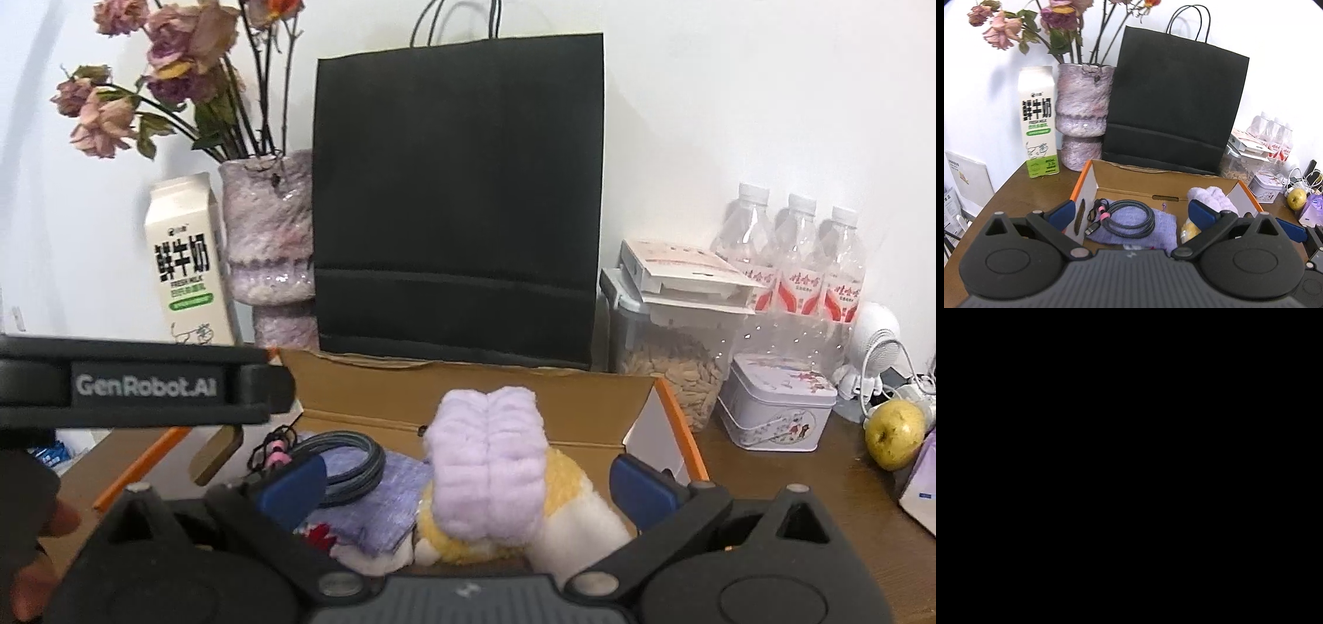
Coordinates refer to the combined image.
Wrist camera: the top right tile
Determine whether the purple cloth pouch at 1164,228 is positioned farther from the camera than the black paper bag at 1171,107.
No.

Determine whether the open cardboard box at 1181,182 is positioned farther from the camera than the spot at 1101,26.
Yes.

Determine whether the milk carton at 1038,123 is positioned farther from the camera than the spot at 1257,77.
No.

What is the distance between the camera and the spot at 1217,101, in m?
Roughly 0.30 m.

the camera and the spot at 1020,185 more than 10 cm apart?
Yes.

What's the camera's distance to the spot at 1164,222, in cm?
Roughly 29 cm.

